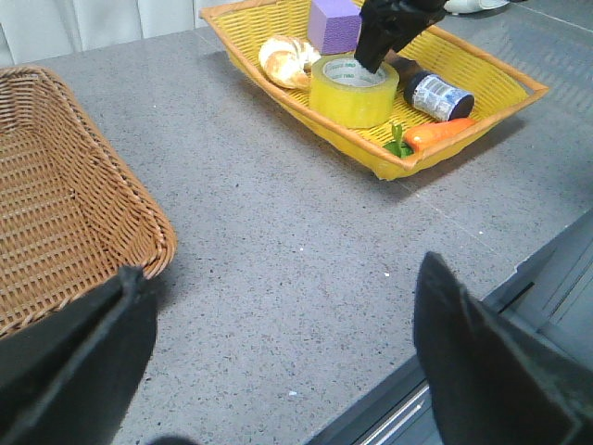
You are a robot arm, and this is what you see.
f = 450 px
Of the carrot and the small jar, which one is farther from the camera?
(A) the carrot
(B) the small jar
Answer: B
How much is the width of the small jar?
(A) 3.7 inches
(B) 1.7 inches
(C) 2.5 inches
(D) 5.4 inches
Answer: B
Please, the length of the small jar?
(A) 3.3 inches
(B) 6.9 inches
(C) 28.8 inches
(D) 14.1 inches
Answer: A
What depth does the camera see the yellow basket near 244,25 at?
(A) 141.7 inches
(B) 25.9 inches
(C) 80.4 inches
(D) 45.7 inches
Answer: B
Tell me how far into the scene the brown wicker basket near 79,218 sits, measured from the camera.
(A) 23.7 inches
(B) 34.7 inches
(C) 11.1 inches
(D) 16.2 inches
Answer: D
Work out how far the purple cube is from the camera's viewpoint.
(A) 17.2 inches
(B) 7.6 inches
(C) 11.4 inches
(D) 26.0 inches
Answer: D
